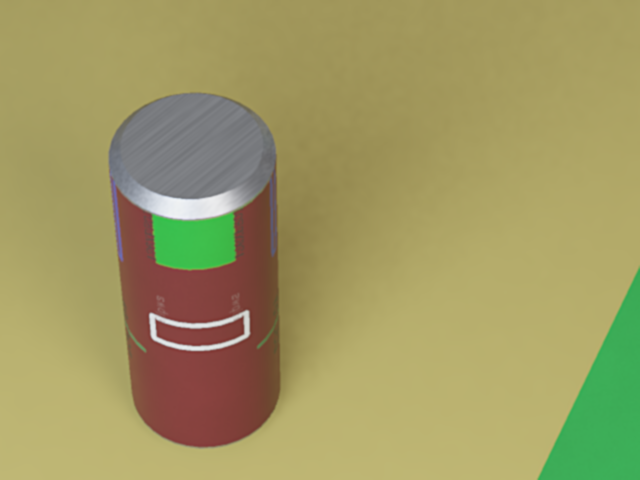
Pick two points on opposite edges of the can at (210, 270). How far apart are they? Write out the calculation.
True size ~ 5.2 cm
Endpoints: (119, 272), (277, 269)
Size in the image = sqrt((277 - 119)**2 + (272 - 269)**2) = 158 px
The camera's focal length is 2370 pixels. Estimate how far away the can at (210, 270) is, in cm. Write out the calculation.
Distance = focal length * true size / size in the image = 2370 * 5.2 / 158 = 78.0 cm
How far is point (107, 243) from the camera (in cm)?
89.2
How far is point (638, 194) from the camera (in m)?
0.91
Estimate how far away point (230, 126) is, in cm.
75.0
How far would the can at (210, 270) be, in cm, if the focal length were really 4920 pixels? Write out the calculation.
Distance = focal length * true size / size in the image = 4920 * 5.2 / 158 = 161.9 cm
